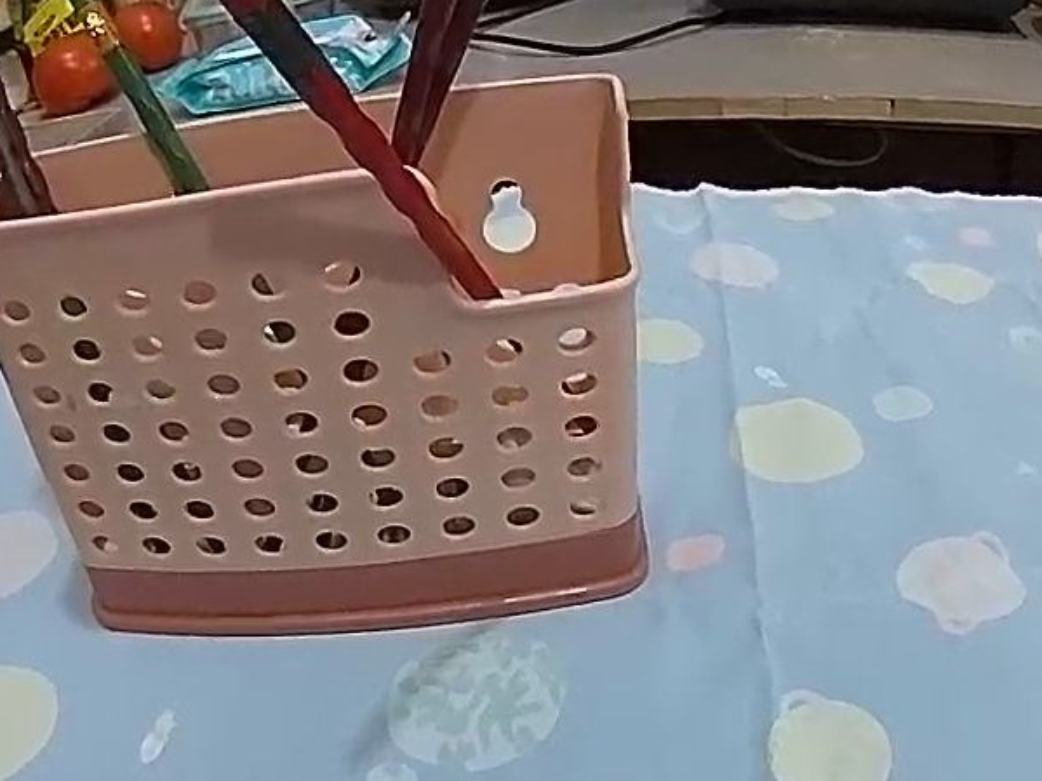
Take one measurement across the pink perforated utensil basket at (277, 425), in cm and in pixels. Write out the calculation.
True size ~ 16.0 cm
Edge pixels: (279, 110), (341, 630)
Size in the image = sqrt((341 - 279)**2 + (630 - 110)**2) = 524 px
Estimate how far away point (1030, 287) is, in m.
0.474
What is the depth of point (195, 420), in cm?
28.8
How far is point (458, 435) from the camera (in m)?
0.296
